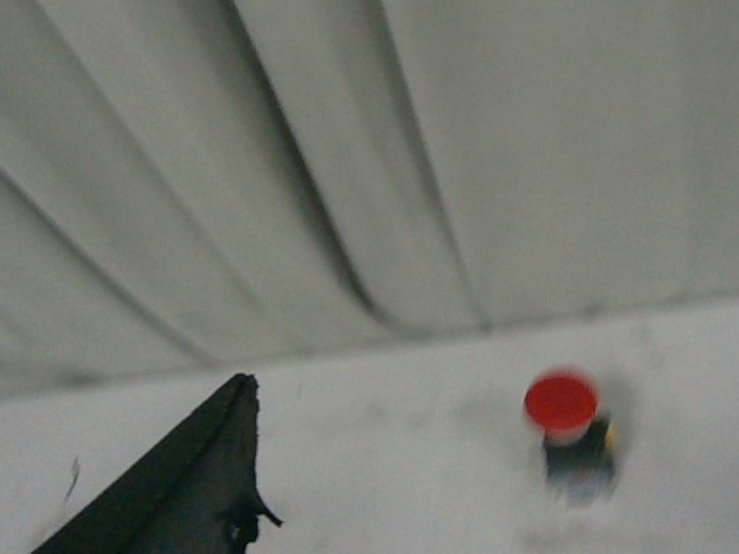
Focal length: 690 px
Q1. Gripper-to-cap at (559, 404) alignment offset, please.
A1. 0.047 meters to the right and 0.185 meters down

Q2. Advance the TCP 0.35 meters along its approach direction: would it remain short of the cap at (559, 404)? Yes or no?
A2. no

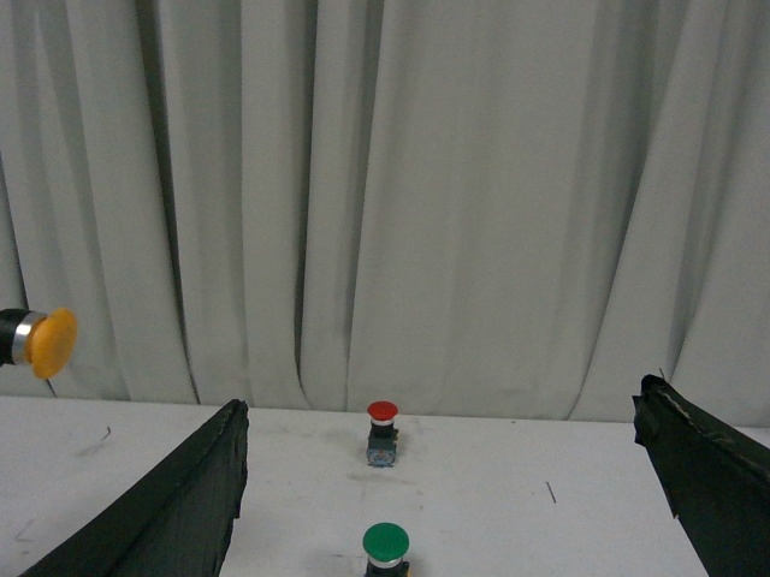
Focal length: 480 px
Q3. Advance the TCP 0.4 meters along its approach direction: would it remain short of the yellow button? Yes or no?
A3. no

